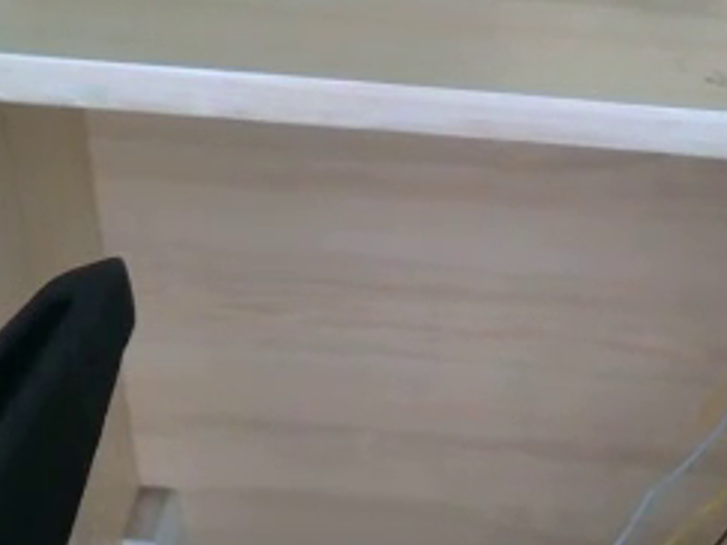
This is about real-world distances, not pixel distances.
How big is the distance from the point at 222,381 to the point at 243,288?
5.29 inches

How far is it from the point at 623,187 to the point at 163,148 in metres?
0.430

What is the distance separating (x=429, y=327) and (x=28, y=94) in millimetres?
694

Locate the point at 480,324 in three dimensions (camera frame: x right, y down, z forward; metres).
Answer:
(0.127, 0.058, 1.025)

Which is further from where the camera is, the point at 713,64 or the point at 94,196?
the point at 94,196

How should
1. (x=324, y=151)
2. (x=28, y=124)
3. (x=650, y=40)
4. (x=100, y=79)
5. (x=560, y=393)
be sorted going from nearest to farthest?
(x=100, y=79) → (x=650, y=40) → (x=28, y=124) → (x=324, y=151) → (x=560, y=393)

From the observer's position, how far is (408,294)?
101.1 centimetres

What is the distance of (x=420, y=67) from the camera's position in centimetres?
37.7

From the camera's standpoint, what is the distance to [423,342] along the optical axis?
1.045 meters

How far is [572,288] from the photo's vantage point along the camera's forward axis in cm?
98.6

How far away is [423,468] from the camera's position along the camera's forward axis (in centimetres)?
115.4

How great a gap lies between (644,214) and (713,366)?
8.12 inches

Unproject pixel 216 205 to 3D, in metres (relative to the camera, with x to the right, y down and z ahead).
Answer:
(-0.135, -0.061, 0.969)

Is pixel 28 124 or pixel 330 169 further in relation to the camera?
pixel 330 169

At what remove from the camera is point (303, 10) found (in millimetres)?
427

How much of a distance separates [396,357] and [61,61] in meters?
0.725

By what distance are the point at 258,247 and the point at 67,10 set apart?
0.587 metres

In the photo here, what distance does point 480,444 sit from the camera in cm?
112.2

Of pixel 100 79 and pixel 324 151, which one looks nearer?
pixel 100 79

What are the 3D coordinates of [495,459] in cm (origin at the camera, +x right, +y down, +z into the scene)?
(15.8, 22.1, 113.2)

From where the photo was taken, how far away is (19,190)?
2.655ft

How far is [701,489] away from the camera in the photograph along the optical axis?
1.103 metres

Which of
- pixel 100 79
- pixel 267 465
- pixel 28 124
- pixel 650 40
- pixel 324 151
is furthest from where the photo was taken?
pixel 267 465
